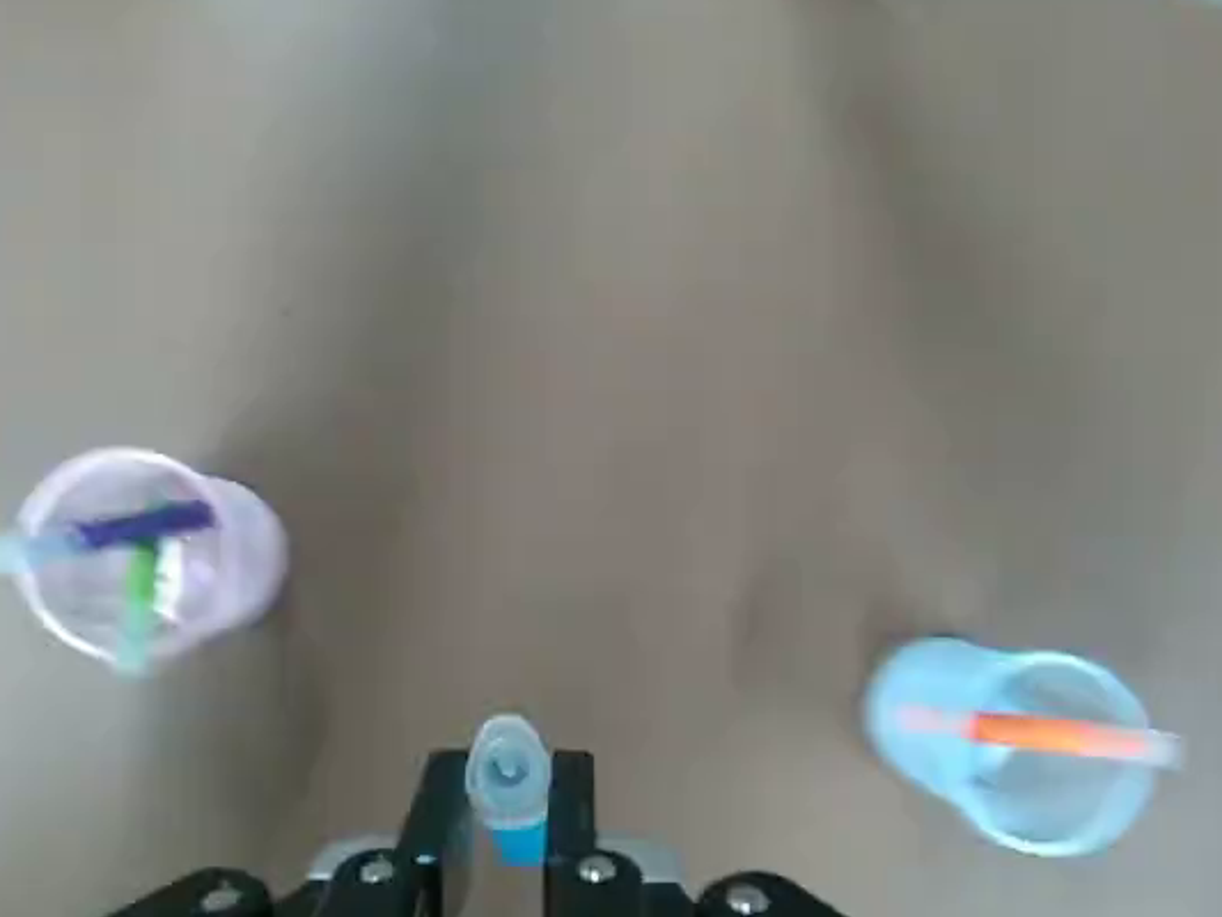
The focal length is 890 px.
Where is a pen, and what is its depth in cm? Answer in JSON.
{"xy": [507, 778], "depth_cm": 15.1}
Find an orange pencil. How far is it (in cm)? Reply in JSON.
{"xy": [1039, 737], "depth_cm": 41.4}
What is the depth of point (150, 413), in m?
0.473
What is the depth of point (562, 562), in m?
0.484
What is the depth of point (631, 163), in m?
0.497
